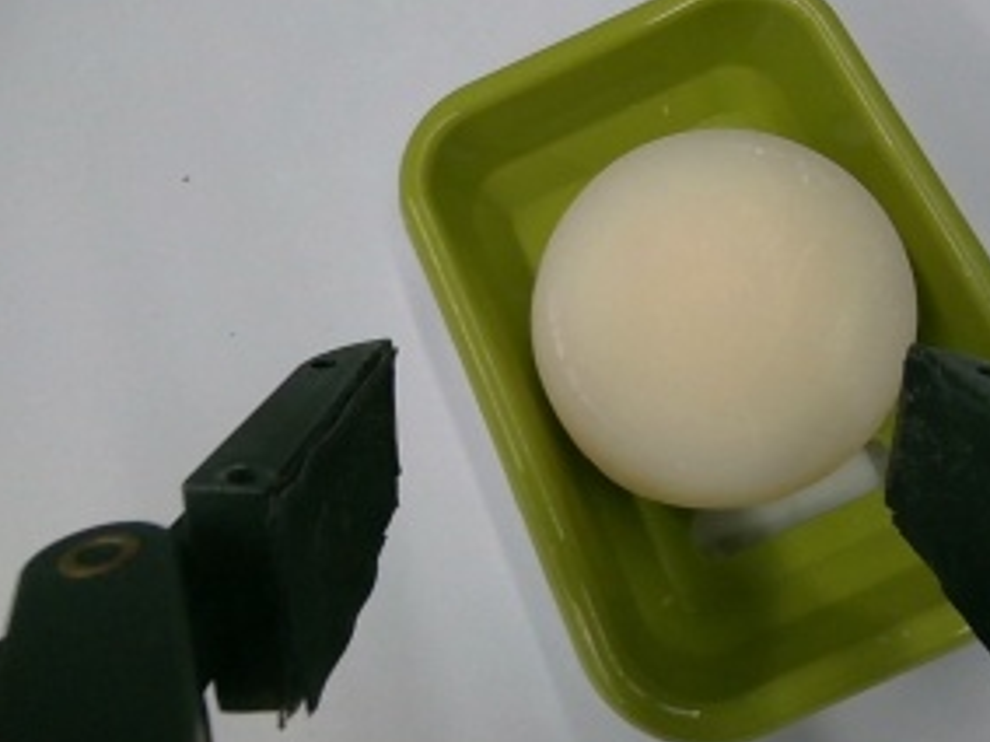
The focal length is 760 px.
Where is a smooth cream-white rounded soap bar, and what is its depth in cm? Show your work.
Position in the image: (725, 288)
Edges: (533, 318), (914, 318)
Apparent size = 914 − 533 = 381 px
True size ≈ 6.4 cm
Distance = focal length × true size / apparent size = 760 × 6.4 / 381 = 12.8 cm
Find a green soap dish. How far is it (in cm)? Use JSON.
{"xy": [725, 642], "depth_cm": 13.6}
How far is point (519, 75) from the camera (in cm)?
15.1
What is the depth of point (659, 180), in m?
0.131
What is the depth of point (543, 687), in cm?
15.7
